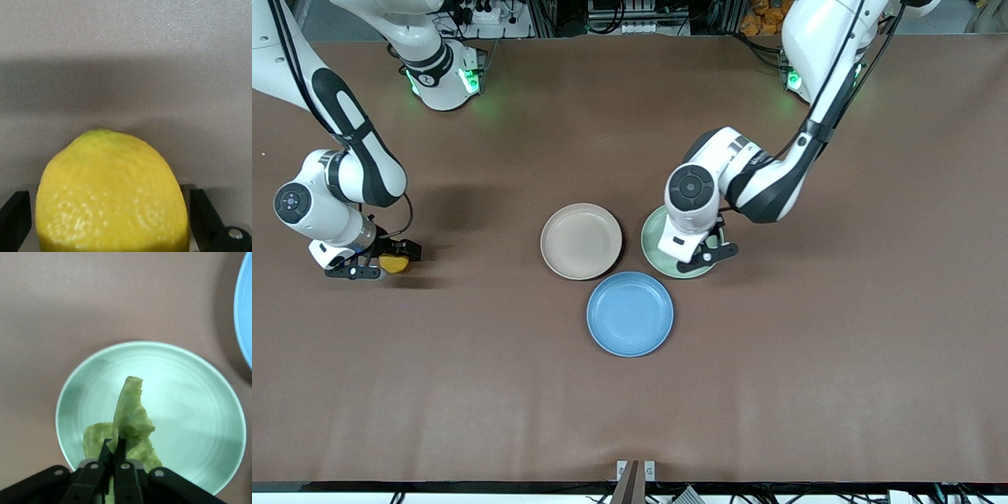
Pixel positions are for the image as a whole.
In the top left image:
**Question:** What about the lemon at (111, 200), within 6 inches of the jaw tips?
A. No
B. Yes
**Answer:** B.

